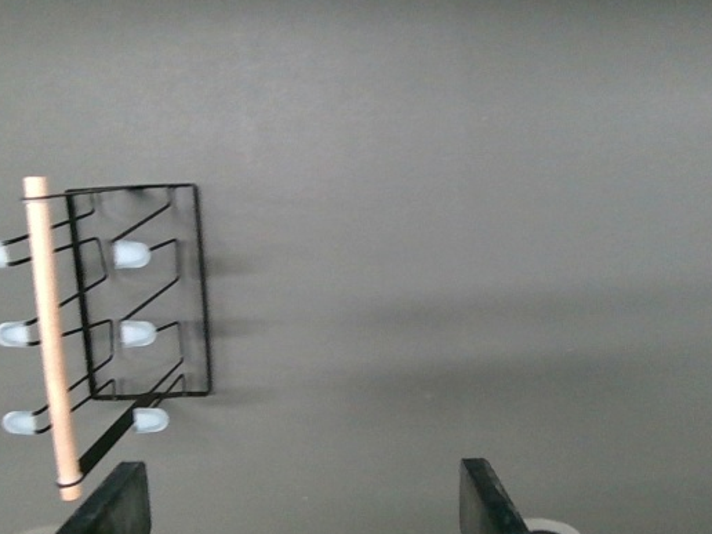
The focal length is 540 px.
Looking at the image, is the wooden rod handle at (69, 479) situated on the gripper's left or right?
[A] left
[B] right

[A] left

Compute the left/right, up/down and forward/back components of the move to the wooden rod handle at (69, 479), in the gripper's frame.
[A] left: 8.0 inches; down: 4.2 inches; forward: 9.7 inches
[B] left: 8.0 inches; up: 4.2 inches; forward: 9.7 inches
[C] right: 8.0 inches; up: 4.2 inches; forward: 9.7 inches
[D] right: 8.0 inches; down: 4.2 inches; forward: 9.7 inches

[A] left: 8.0 inches; down: 4.2 inches; forward: 9.7 inches

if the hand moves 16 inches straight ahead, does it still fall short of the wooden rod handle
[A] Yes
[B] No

[B] No

